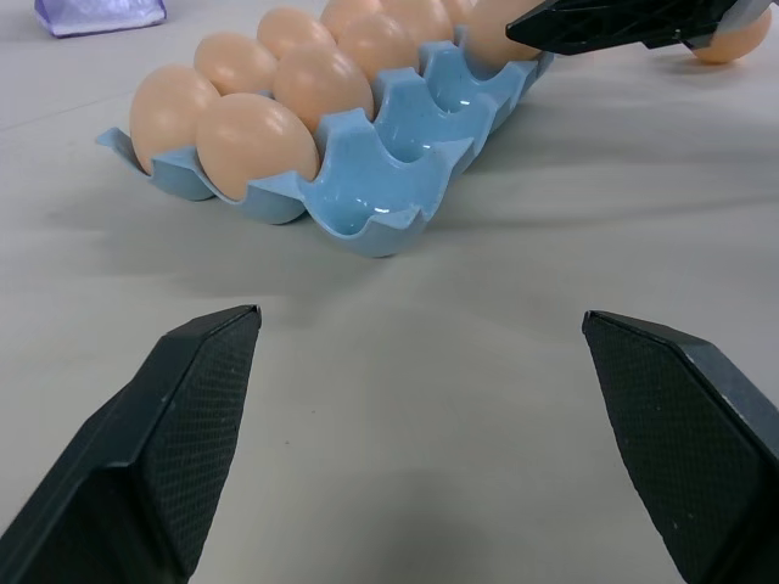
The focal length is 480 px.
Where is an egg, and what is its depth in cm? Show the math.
Location: (174, 94)
Opposite edges: (140, 163), (191, 68)
Size in pixels = sqrt((191 - 140)**2 + (163 - 68)**2) = 108 px
Physical size ~ 4.5 cm
Distance from the camera = focal length * physical size / size in pixels = 480 * 4.5 / 108 = 20.0 cm
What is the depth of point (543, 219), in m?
0.21
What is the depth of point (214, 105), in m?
0.18
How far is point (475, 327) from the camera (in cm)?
16.0
